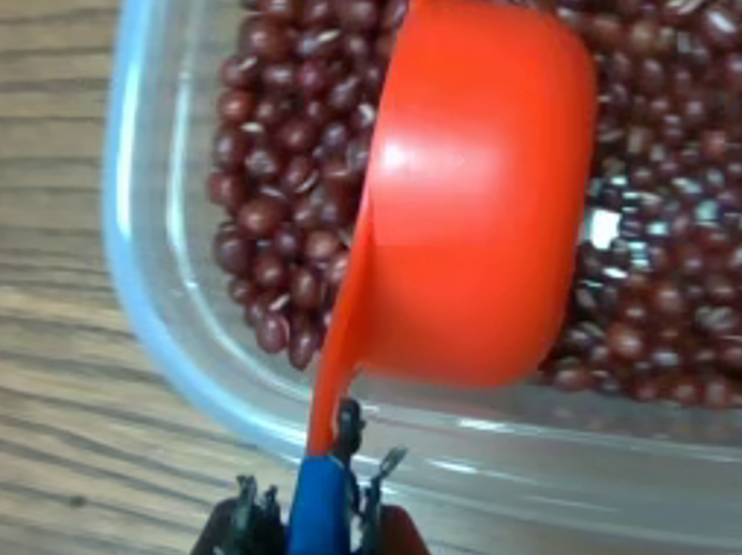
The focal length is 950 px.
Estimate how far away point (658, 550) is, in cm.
18.4
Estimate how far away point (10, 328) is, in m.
0.23
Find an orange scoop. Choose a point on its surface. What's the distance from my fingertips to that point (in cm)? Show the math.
Where the fingertips would meet: pixel (341, 554), depth ≈ 9.5 cm
Orange scoop: pixel (457, 281), depth ≈ 12.7 cm
Ahead = object depth - fingertip depth = 12.7 - 9.5 = 3.2 cm
Right of the fingertips ≈ 1.5 cm
Down from the fingertips ≈ -2.5 cm
Total distance = sqrt(ahead^2 + right^2 + down^2) = sqrt(3.2^2 + 1.5^2 + (-2.5)^2) = 4.3 cm
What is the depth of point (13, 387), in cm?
22.5
